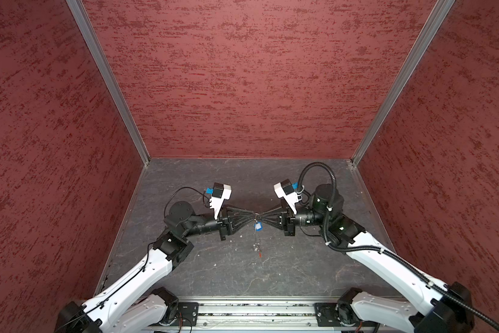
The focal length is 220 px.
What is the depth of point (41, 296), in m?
0.618
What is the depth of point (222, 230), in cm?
57.6
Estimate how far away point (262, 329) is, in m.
0.735
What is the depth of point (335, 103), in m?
1.004
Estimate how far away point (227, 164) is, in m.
1.220
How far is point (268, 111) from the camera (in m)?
1.026
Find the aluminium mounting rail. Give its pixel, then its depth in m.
(216, 313), 0.771 m
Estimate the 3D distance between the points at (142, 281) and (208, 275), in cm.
40.2
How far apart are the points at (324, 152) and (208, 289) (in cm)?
91.8
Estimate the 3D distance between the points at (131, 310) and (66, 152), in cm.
52.4
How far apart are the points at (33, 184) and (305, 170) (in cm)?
72.1
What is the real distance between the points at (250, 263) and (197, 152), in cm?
67.5
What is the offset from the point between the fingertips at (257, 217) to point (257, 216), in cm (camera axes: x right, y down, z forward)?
0.1, -0.5, -0.6
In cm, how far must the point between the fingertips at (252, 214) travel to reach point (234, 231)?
7.1
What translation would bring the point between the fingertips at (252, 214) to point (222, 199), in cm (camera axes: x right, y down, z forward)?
-8.0, -4.9, -5.4
